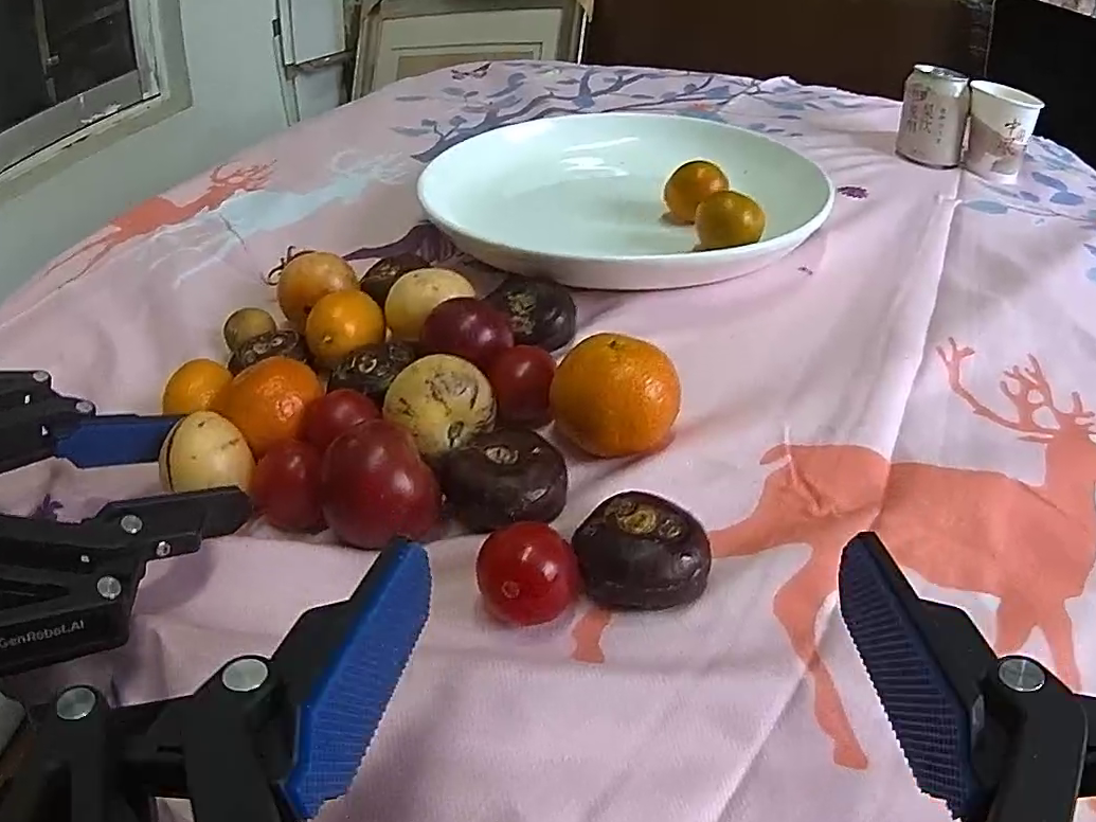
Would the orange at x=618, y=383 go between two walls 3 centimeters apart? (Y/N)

N.

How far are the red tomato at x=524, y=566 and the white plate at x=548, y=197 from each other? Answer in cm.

~30.9 centimeters

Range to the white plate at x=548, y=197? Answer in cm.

Around 42.5 centimeters.

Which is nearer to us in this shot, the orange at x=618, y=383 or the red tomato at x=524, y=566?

The red tomato sits closer.

